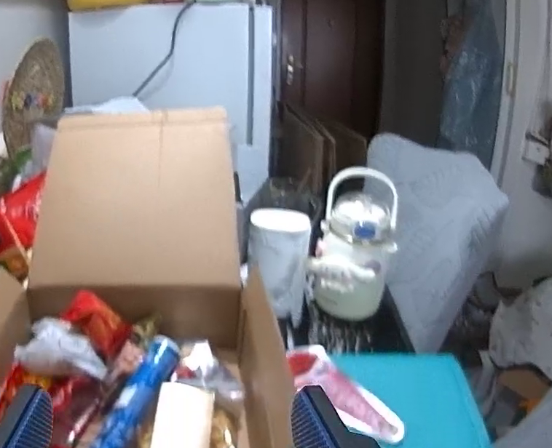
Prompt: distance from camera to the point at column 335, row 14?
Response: approx. 357.2 centimetres

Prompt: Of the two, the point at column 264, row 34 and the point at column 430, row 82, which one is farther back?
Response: the point at column 430, row 82

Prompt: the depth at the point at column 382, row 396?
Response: approx. 44.0 centimetres

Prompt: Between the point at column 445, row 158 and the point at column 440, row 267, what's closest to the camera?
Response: the point at column 440, row 267

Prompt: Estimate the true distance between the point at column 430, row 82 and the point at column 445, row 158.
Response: approx. 254.2 centimetres

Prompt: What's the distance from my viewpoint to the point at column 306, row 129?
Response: approx. 125.4 centimetres

